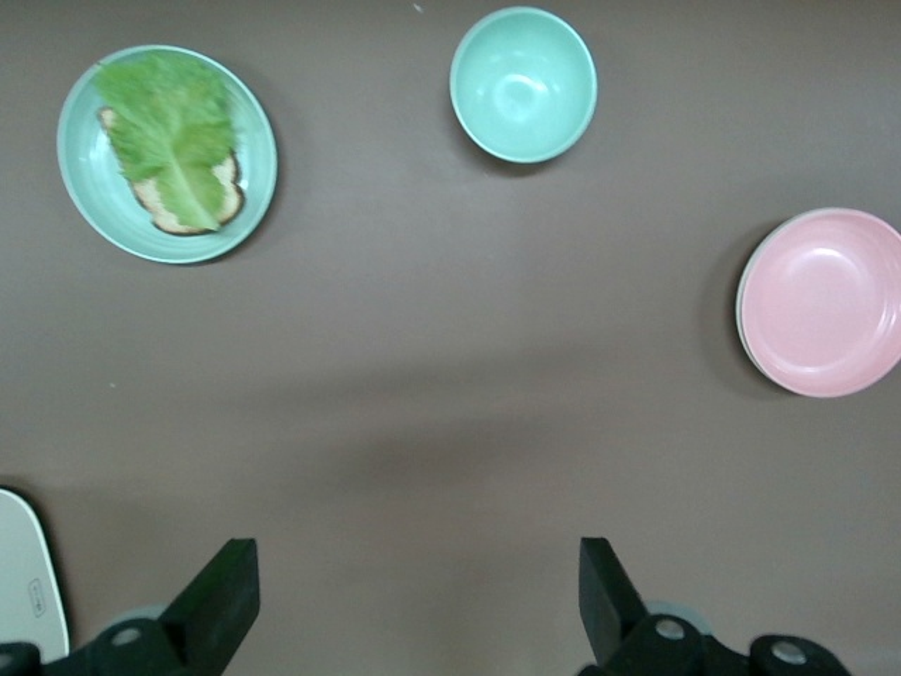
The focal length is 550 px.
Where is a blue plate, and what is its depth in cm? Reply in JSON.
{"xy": [99, 189], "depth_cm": 53.1}
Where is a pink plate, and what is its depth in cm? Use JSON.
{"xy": [818, 309], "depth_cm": 59.1}
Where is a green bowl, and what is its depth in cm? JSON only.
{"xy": [524, 78], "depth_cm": 53.4}
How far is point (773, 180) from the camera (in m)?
0.573
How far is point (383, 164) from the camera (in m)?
0.551
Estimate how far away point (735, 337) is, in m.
0.597
